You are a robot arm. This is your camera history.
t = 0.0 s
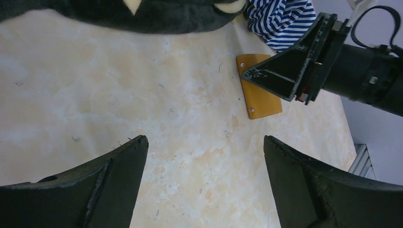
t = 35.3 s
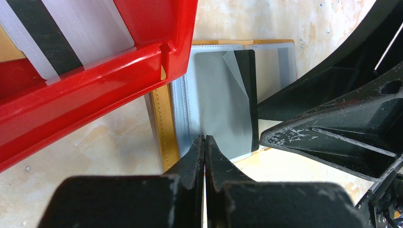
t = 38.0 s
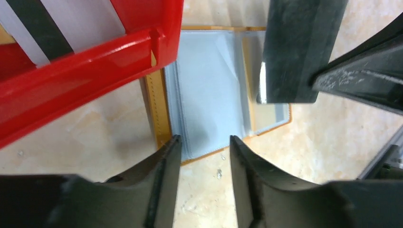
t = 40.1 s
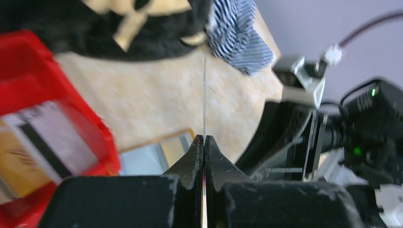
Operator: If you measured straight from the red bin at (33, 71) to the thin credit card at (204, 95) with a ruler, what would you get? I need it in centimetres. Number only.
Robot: 27.7
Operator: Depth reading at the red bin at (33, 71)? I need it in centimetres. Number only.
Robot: 25.4
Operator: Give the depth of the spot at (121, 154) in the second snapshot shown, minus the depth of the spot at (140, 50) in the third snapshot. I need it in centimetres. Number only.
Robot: 3.3
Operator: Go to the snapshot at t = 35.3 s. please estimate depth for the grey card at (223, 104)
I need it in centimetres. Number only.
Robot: 15.9
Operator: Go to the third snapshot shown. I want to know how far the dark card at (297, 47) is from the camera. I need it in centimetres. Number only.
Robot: 15.7
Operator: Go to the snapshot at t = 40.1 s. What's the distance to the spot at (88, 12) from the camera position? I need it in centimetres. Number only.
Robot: 23.8
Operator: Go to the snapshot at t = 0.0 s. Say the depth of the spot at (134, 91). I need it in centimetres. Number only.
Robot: 22.5
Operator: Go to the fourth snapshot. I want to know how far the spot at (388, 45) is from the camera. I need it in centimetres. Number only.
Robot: 55.1
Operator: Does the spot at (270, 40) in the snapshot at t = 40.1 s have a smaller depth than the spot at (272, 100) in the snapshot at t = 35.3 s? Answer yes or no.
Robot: No.
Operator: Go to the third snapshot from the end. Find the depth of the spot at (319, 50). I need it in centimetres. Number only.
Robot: 24.6
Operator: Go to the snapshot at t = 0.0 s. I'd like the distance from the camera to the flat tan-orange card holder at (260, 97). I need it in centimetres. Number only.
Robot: 33.8
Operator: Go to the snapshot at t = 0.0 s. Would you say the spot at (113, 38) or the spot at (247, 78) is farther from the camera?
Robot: spot at (247, 78)
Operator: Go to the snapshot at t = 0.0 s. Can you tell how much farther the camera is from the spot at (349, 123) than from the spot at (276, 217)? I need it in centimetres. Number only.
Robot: 31.0
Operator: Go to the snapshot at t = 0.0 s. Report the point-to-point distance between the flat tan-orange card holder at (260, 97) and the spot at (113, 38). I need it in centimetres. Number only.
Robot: 23.1
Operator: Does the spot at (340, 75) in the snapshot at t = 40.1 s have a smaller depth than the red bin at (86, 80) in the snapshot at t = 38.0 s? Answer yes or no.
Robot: No.
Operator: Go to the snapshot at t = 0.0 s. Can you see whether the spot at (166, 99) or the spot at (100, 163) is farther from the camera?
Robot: spot at (166, 99)
